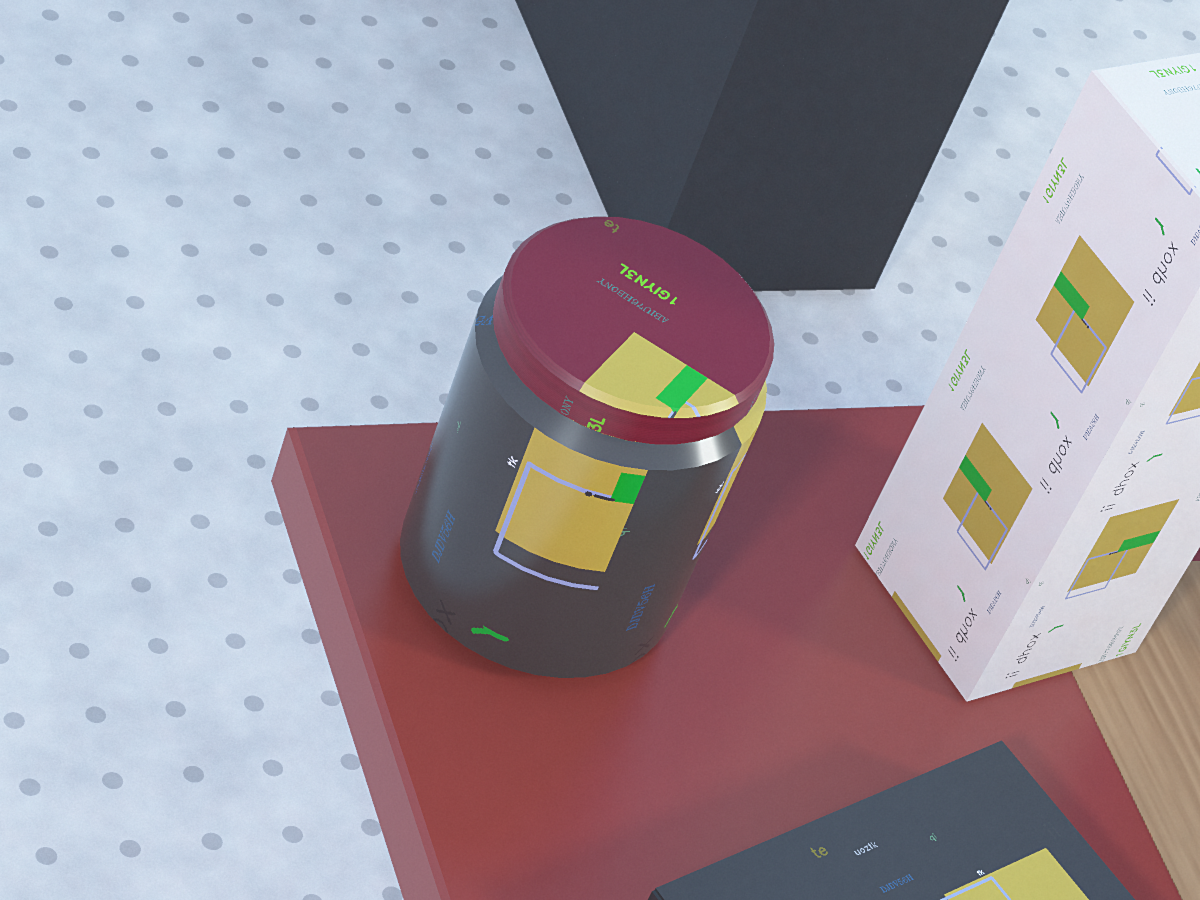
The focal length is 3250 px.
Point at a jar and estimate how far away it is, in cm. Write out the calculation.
Location: (586, 446)
Edges: (500, 663), (672, 231)
Apparent size = √((672 - 500)² + (663 - 231)²) = 465 px
True size ≈ 14.0 cm
Distance = focal length · true size / apparent size = 3250 · 14.0 / 465 = 97.8 cm
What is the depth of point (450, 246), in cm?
214.7
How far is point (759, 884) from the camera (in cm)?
93.1
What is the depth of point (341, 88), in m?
2.227
